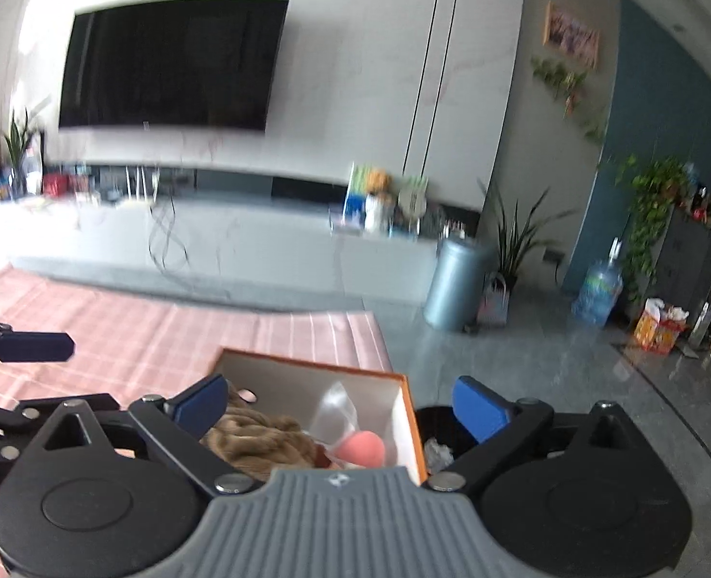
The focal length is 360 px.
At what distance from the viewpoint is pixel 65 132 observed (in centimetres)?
139.3

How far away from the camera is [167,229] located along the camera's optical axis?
147.8 centimetres

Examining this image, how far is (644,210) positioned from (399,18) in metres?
1.892

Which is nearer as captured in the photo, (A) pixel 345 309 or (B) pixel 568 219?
(A) pixel 345 309

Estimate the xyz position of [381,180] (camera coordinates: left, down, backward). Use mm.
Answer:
(-123, -509, -1639)

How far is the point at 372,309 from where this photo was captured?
1.671 m

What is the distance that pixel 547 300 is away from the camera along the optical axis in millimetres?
2174

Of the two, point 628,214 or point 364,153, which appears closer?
point 364,153

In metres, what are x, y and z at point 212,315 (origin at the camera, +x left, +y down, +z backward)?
(0.262, 0.048, -0.627)

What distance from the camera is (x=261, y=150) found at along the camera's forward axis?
1620mm

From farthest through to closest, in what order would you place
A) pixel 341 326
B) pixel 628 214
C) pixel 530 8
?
pixel 628 214 → pixel 530 8 → pixel 341 326

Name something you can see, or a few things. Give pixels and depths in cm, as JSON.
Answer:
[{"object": "orange box", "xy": [316, 370], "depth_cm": 38.6}, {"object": "pink sponge", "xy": [364, 453], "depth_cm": 35.0}]

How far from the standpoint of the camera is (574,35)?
1.432m

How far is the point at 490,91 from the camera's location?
5.177 feet

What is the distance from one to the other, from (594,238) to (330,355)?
7.143 feet

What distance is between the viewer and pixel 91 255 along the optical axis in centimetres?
147.1

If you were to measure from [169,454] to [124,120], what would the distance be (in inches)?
74.70

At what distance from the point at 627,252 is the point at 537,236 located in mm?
750
